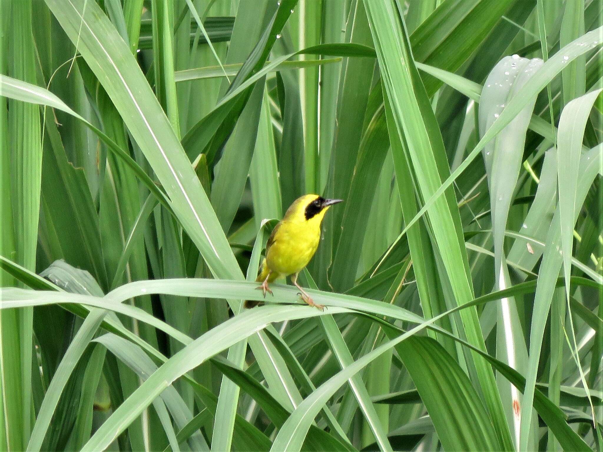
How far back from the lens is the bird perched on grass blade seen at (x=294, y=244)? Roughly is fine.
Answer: About 678 millimeters from the camera.
